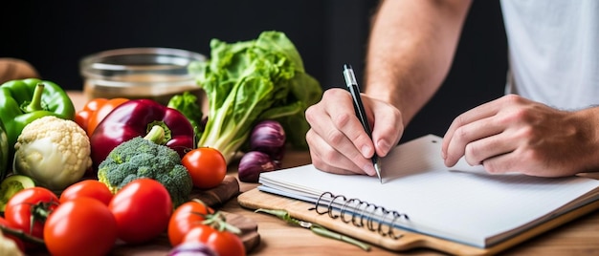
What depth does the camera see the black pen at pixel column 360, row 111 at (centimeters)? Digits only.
129.7
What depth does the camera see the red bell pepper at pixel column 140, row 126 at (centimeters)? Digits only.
129.7
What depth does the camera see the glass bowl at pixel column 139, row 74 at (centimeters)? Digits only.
166.9
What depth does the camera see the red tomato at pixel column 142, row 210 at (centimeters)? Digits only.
110.6
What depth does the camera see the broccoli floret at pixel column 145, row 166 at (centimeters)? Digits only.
117.6
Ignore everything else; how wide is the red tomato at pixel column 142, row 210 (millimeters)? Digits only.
63
